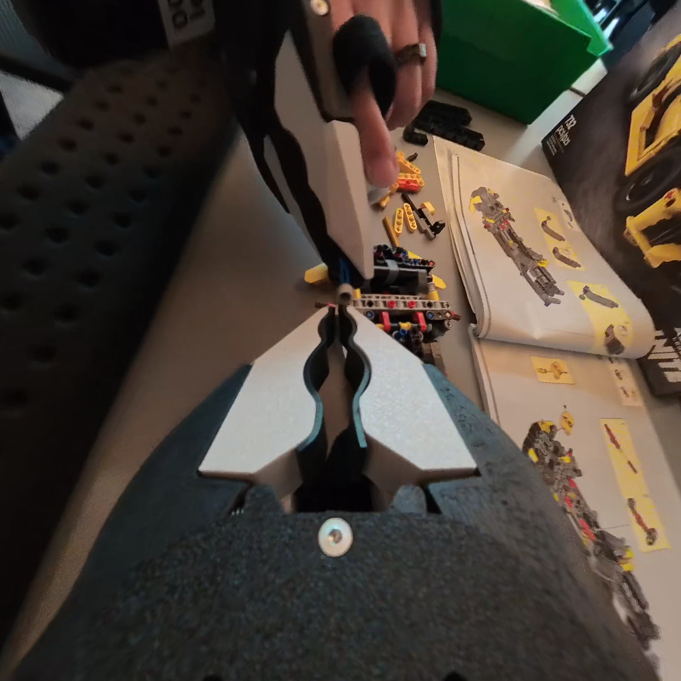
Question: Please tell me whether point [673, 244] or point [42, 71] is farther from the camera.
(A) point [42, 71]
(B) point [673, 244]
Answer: B

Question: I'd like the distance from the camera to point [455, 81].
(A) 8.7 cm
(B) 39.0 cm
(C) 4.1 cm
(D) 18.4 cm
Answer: B

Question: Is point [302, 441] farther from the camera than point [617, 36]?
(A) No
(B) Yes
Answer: A

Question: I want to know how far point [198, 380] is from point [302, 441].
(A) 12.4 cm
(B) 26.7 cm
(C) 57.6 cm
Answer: A

